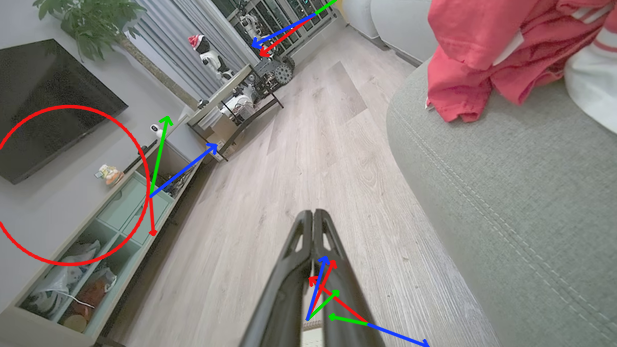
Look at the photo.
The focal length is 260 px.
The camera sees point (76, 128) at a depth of 1.86m.
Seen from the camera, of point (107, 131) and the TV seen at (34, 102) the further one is point (107, 131).
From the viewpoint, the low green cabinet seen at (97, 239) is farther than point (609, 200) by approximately 1.35m.
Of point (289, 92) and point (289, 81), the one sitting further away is point (289, 81).
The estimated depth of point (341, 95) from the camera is 1.68m.
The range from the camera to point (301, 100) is 2.21m.
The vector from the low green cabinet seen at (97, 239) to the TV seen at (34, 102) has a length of 1.06m.
